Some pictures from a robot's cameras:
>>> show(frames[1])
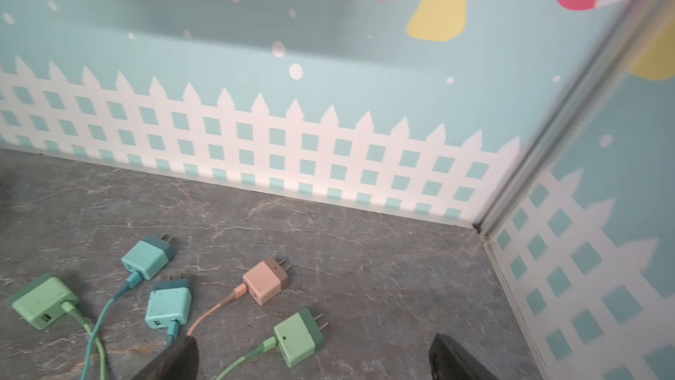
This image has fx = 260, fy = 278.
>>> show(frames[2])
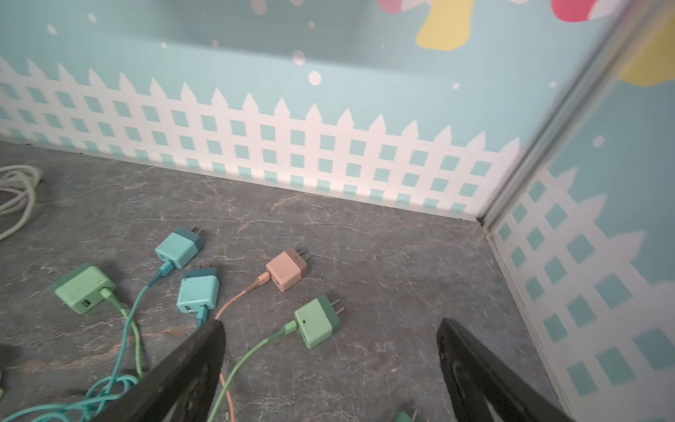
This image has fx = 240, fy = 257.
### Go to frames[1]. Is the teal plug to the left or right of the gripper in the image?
Left

